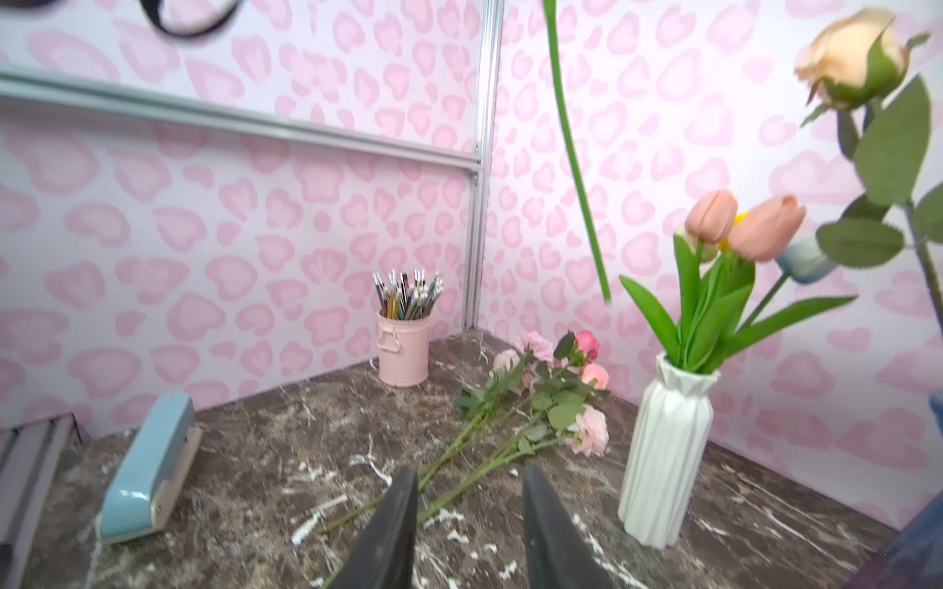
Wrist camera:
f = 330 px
Suppose the blue stapler at (142, 494) gets packed so it sits right over the white ribbed vase at (676, 412). In the photo, does the blue stapler at (142, 494) move left or right?
Answer: Right
Suppose a hand passes sideways just in front of the lens, blocking the blue stapler at (142, 494) earlier than the white ribbed vase at (676, 412). From which side, right or left, did it enter?
Answer: Left
